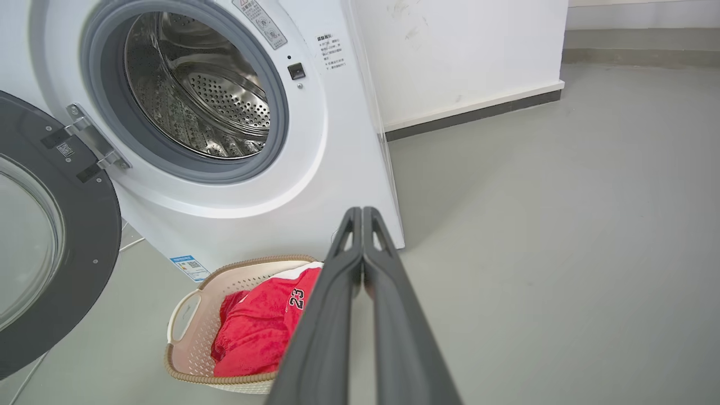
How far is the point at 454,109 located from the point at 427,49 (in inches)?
9.61

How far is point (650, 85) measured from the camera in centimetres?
94.9

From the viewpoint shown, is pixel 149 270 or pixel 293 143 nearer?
pixel 293 143

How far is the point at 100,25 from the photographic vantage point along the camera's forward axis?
0.393 m

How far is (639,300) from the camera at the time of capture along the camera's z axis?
1.600 ft

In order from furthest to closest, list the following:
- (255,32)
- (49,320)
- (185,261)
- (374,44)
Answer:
(374,44) > (185,261) > (49,320) > (255,32)

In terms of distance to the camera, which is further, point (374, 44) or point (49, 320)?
point (374, 44)

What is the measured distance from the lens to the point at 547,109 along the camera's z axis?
3.342 ft

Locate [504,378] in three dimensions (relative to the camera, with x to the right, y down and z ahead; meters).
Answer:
(0.253, 0.307, 0.463)

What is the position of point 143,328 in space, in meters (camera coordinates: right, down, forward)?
(-0.608, 0.367, 0.771)

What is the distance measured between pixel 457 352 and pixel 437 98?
33.71 inches

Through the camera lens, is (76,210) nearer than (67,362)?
Yes

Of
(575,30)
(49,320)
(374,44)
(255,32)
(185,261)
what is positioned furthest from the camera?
(575,30)

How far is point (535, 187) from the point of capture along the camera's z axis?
760 millimetres

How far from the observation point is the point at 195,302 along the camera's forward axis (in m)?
0.590

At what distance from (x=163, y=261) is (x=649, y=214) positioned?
1423mm

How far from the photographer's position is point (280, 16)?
1.253 ft

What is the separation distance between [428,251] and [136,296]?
3.052 feet

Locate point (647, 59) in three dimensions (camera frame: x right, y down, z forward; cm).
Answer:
(118.1, -56.8, 105.4)

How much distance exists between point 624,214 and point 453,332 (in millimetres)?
496

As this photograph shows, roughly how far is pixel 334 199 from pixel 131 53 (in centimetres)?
47.8

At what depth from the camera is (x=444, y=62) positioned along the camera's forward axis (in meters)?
0.957

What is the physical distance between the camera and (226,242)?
672mm
